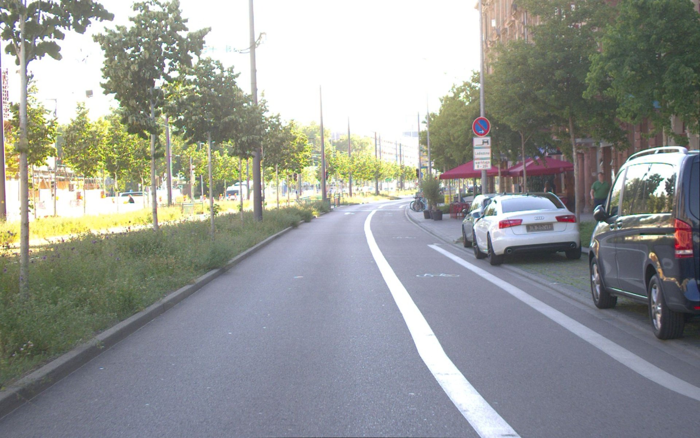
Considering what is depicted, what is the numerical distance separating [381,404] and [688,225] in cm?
443

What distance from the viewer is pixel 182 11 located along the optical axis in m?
23.6

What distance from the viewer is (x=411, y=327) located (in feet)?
44.0

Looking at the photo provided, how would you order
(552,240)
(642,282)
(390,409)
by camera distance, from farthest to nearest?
(552,240)
(642,282)
(390,409)

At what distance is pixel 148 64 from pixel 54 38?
8472mm

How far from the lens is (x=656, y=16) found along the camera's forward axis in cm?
2320

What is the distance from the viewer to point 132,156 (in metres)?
74.2

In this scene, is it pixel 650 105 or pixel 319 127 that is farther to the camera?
pixel 319 127

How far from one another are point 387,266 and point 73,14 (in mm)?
10403

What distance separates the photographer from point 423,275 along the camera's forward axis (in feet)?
68.7

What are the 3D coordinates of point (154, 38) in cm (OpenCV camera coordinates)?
(-364, -330, 2358)

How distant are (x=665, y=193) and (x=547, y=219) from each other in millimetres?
12481

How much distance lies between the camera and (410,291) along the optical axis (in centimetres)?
1788

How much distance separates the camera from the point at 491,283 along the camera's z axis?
19.2 metres

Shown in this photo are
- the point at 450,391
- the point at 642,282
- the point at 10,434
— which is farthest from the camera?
the point at 642,282

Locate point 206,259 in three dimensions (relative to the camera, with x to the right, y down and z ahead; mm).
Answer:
(-2581, 816, 22850)

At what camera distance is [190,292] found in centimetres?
1728

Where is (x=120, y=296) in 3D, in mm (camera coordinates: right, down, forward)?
(-2637, 938, 14471)

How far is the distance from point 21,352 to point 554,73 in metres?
25.4

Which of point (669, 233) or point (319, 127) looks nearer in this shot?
point (669, 233)

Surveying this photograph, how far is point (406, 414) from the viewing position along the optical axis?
8428mm

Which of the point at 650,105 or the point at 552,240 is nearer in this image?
the point at 650,105

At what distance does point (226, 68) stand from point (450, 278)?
611 inches
